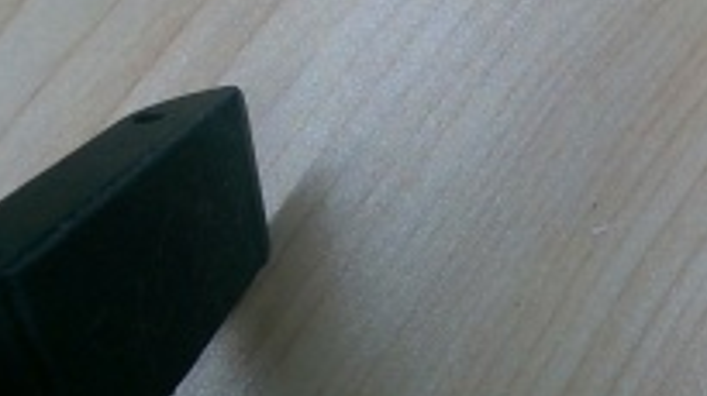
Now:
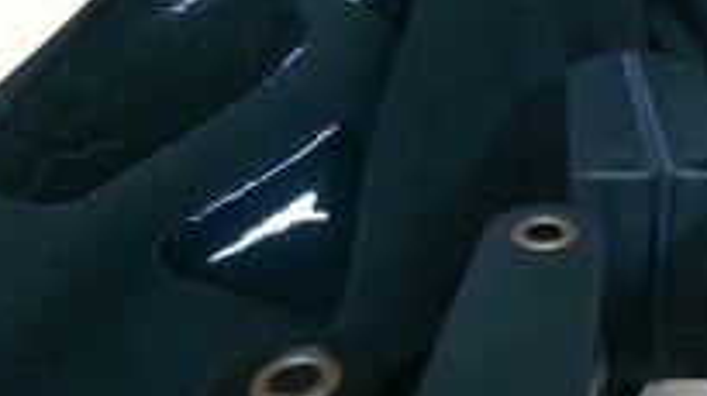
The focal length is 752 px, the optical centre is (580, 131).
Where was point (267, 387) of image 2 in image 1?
on the gripper
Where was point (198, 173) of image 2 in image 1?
out of view
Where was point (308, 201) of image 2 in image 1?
out of view
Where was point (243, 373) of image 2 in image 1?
on the gripper
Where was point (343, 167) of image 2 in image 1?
out of view
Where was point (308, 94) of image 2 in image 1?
out of view
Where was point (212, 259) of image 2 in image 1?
out of view
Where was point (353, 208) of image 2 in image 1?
out of view
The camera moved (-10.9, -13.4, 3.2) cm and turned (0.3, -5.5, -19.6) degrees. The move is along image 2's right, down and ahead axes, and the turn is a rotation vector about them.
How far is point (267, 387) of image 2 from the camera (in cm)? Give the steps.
In image 1: it moves with the camera, so can't triangulate
Depth ≈ 5.9 cm
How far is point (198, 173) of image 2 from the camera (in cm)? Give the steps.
In image 1: out of view, so can't triangulate
Depth ≈ 9.9 cm
